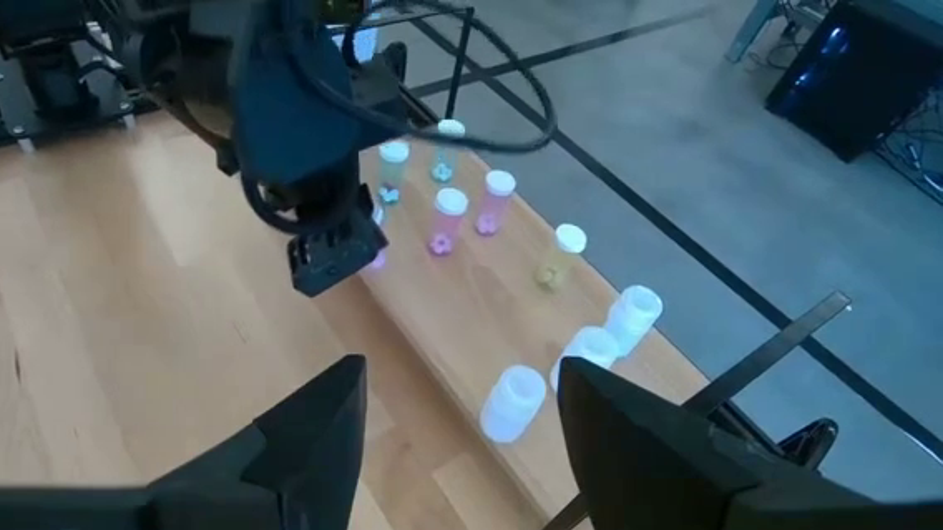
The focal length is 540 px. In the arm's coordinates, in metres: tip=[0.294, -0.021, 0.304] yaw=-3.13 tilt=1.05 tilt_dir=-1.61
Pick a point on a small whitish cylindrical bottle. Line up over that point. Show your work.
Small whitish cylindrical bottle: at (517, 397)
Spot straight below the gripper: below the image
Offset right in the image ≈ 0.077 m
Offset up in the image ≈ 0.113 m
Image right, in the arm's axes = (cos(yaw), sin(yaw)) = (cos(-3.13), sin(-3.13)) = (-1.000, -0.012)
Image up, in the arm's axes = (-sin(yaw), cos(yaw)) = (0.012, -1.000)
Move = offset right × image right + offset up × image up = 0.077 × (-1.000, -0.012) + 0.113 × (0.012, -1.000) = (-0.076, -0.114) m
Goal = tip + move = (0.294, -0.021) + (-0.076, -0.114) = (0.218, -0.135) m
Distance to move = √((-0.076)² + (-0.114)²) = 0.137 m
Already lined up (within 0.02 m)? 0.137 ≥ 0.02, so no
